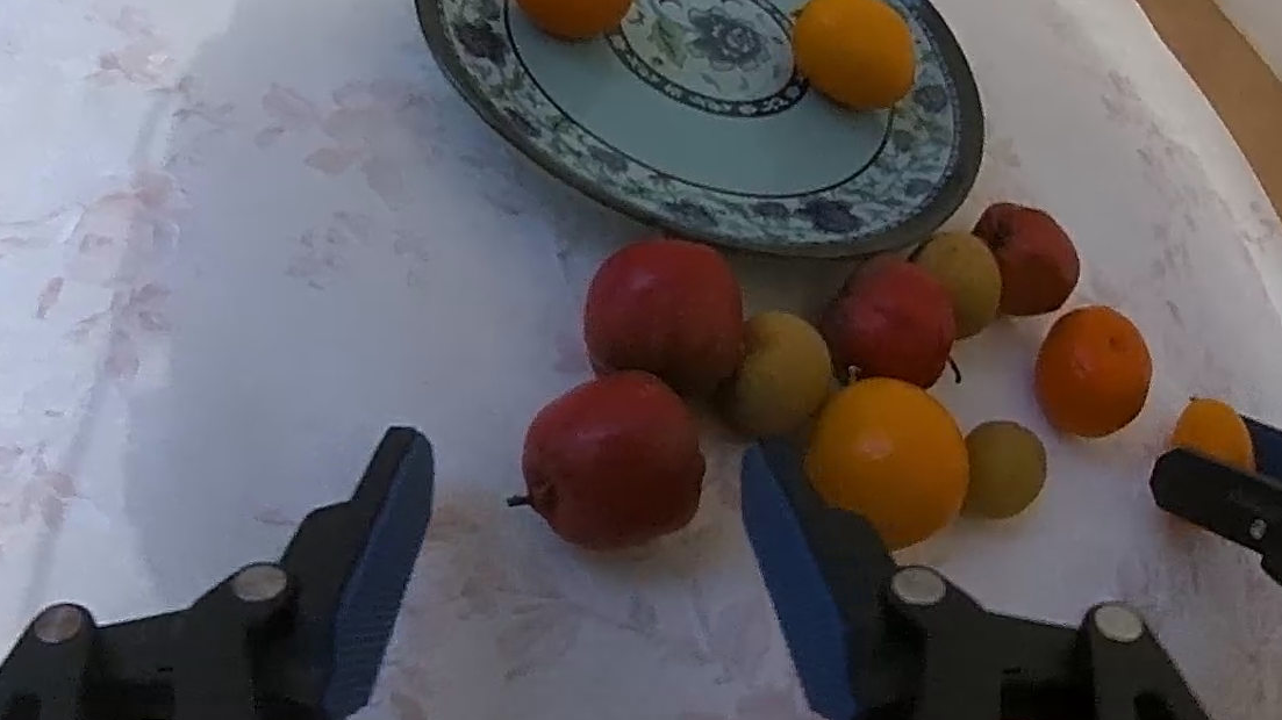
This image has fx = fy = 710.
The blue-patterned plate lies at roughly 18.6 cm from the camera.
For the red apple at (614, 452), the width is 3.1 cm.
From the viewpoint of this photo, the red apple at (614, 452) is 11.6 cm away.
